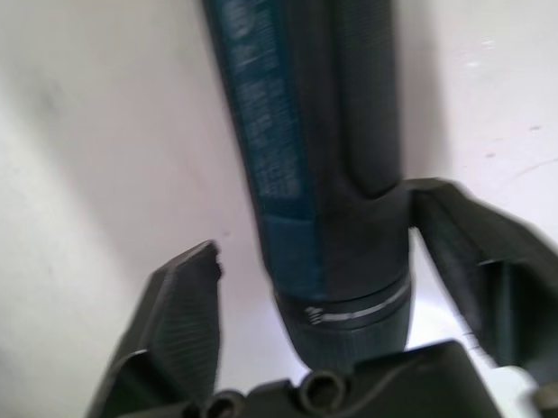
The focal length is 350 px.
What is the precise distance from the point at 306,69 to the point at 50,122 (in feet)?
0.325

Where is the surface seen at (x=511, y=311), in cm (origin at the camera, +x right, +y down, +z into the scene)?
(4.4, 1.9, 6.5)

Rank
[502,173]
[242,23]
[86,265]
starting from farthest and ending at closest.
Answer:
[86,265]
[502,173]
[242,23]

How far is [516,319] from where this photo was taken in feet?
0.214

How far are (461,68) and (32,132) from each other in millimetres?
141

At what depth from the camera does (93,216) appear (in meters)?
0.135

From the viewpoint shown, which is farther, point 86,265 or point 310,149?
point 86,265

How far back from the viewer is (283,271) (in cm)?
9.2

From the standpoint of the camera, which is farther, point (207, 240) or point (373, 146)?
point (207, 240)

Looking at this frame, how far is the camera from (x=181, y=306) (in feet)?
0.261

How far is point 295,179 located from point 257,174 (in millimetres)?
10

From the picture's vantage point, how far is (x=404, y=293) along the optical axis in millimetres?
95

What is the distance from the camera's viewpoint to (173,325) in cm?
7.4

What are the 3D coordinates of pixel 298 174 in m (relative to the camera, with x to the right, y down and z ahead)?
(0.004, -0.007, 0.076)

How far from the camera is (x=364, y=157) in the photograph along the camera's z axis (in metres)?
0.077

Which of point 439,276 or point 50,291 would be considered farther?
point 50,291

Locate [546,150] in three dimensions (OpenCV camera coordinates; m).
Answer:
(0.076, -0.017, 0.099)

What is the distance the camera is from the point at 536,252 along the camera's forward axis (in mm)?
64

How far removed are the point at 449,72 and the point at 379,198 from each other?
4.3 centimetres

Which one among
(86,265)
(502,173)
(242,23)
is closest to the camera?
(242,23)

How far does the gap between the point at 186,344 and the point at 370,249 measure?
4.7 cm

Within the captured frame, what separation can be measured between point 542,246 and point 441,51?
0.056 m

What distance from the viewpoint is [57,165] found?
0.420ft
